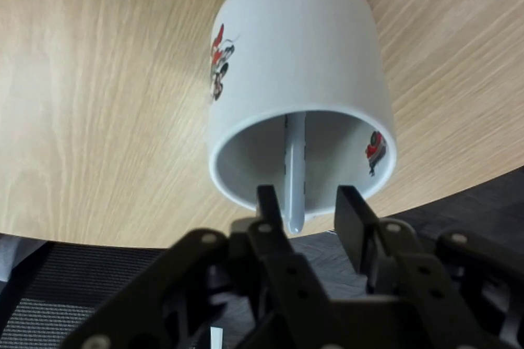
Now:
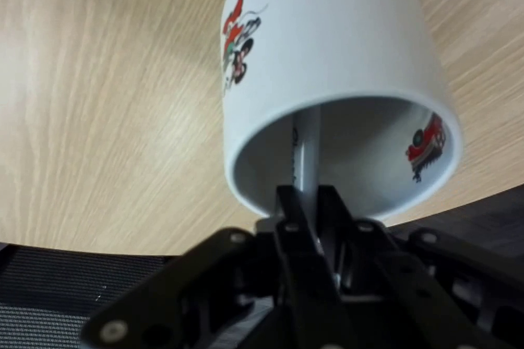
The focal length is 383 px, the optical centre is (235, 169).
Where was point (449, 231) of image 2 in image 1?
[479, 226]
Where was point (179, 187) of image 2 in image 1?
[189, 184]
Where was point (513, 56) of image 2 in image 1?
[476, 53]
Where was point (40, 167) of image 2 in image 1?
[66, 170]
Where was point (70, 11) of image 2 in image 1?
[83, 39]
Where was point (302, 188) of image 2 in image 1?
moved
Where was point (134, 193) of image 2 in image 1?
[149, 190]
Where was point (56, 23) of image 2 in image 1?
[72, 48]
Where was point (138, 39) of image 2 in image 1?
[140, 58]
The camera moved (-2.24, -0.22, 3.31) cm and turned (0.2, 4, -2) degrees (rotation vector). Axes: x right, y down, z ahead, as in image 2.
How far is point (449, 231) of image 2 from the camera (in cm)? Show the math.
Same point in image 1: (479, 226)
Lens distortion: small
Corrected for the turn = (479, 226) rotated by (-0.2, -4, 2) degrees = (441, 233)
Parallax in x = 441 - 449 = -8 px, too small to triangulate
Depth by eye ≈ 196.5 cm
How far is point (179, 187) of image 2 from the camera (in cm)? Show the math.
Same point in image 1: (189, 184)
Lens distortion: small
Corrected for the turn = (189, 184) rotated by (-0.2, -4, 2) degrees = (161, 183)
Parallax in x = 161 - 179 = -18 px
Pixels from centre = 161 - 235 = -74 px
Depth = (focal length × move right - pixels from centre × move ahead) / parallax = (383 × (-2.24) - (-74) × 3.31) / (-18) = (-857.92 - (-244.94)) / (-18) = -612.98 / (-18) = 34.1 cm
